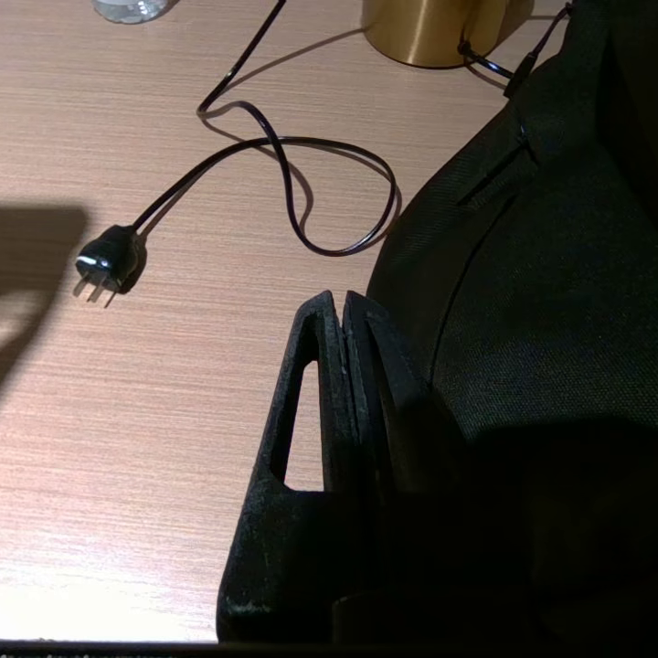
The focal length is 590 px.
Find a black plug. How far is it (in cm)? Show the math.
Pixel: (111, 257)
Edges: (75, 264), (141, 264)
Span in the image = 141 - 75 = 66 px
True span ≈ 3.9 cm
Distance from the camera = focal length · true span / span in the image = 590 · 3.9 / 66 = 34.9 cm
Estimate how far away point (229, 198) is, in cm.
40.0
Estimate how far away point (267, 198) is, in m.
0.400
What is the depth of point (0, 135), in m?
0.428
